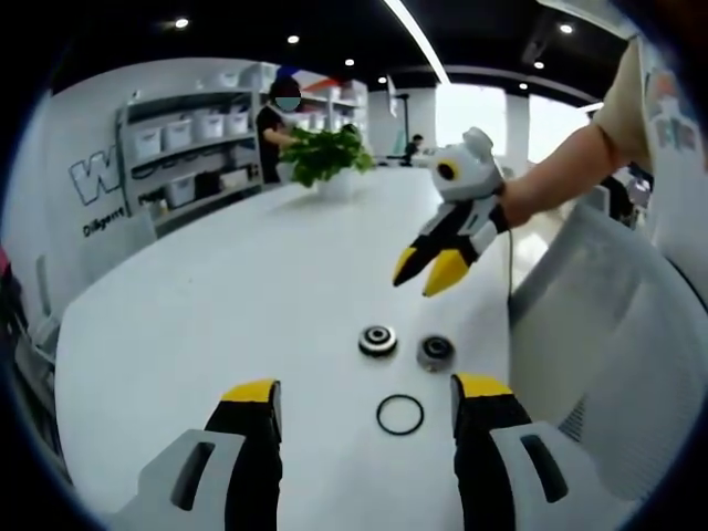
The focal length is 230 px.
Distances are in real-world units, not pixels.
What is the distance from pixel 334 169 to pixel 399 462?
0.84 m

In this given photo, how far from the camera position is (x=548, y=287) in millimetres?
279

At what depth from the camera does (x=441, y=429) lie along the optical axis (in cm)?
17.1

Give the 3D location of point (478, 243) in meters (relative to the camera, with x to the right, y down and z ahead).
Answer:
(0.109, -0.026, 0.201)

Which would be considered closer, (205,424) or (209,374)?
(205,424)

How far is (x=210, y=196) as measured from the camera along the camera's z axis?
1792mm

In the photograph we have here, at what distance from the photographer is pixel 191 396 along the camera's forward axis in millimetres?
194

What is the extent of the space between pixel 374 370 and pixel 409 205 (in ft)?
2.14

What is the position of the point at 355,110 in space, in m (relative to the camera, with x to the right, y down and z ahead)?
(-0.130, -3.055, 3.684)

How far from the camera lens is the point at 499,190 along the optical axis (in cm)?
23.3

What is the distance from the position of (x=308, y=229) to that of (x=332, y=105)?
3554 millimetres

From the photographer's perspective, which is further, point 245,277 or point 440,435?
point 245,277

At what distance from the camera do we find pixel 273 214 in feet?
2.60

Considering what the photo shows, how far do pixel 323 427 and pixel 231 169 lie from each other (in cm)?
299.7

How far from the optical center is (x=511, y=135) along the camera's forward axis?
3.56 meters

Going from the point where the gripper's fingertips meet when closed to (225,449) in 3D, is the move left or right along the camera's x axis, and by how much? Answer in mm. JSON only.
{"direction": "left", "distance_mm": 46}

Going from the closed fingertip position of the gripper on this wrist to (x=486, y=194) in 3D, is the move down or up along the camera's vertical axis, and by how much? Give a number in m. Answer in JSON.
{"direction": "up", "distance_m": 0.142}

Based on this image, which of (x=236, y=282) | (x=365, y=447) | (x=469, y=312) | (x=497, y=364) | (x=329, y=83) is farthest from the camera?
(x=329, y=83)

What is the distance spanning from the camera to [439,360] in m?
0.22

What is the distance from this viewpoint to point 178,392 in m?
0.19

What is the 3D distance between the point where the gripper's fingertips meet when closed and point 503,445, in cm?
8.0

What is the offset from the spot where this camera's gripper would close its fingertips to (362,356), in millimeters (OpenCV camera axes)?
(-4, 38, 141)

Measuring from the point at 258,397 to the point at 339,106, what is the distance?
4.39 meters

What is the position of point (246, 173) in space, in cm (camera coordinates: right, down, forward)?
(-132.9, -112.9, 228.3)

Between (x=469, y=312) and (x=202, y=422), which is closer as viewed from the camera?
(x=202, y=422)

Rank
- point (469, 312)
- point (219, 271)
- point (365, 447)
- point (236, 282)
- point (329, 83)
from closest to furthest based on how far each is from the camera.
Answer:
point (365, 447), point (469, 312), point (236, 282), point (219, 271), point (329, 83)

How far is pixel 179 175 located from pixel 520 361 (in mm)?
2913
